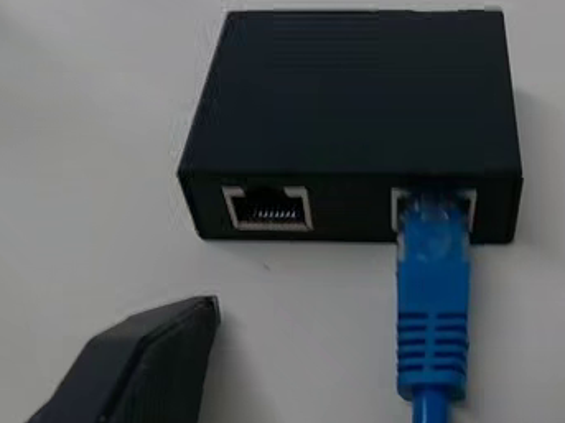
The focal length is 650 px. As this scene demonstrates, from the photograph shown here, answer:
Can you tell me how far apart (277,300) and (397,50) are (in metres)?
0.055

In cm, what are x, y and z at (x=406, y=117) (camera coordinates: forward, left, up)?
(11.5, -2.2, 1.7)

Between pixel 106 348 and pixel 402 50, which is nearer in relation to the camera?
pixel 106 348

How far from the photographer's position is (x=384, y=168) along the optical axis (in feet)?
0.354

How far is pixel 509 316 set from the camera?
0.106 meters

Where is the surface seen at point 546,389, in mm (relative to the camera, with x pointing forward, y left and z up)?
(97, -41, -28)

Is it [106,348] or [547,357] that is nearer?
[106,348]

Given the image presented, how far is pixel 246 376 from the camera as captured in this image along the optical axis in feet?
0.347

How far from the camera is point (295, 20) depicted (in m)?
0.139

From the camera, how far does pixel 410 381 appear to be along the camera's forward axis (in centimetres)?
9.4

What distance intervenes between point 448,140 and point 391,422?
4.8 cm

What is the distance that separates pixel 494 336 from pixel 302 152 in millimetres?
45

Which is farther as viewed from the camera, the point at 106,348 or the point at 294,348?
the point at 294,348

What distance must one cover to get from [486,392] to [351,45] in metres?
0.072

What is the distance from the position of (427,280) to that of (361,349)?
16 millimetres

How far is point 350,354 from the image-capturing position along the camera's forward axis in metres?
0.106

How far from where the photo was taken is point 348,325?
10.9 cm

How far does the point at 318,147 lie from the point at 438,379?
0.044 metres

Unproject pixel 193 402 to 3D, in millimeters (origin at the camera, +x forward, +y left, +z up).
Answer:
(99, 13, -29)

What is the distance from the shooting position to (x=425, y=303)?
0.330 feet

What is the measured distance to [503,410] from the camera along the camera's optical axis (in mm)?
96
